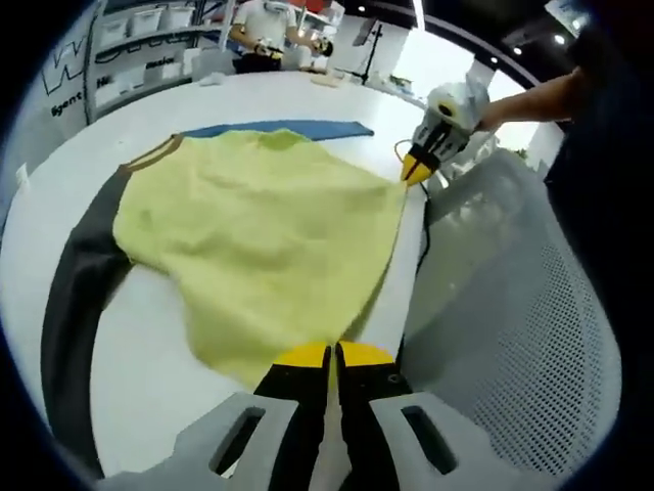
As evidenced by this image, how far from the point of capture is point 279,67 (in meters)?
1.324

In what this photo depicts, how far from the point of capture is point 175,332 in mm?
121

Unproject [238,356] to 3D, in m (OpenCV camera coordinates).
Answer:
(-0.063, 0.076, 0.125)

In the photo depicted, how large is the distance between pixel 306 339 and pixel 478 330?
0.136m

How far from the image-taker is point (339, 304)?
6.82 inches

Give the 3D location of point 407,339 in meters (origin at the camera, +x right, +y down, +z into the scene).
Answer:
(0.072, 0.089, 0.184)

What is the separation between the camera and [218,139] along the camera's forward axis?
304 millimetres

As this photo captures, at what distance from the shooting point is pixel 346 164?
335 mm

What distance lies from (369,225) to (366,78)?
2.251m

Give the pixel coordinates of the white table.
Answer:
(143, 348)

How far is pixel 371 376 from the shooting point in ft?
0.238

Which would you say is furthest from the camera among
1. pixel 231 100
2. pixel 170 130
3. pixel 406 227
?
pixel 231 100

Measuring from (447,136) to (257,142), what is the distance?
11.86 inches

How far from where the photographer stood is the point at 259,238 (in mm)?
182

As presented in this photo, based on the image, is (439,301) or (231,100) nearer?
(439,301)

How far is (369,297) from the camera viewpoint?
18.7 cm

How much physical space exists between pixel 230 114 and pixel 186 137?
0.561 feet
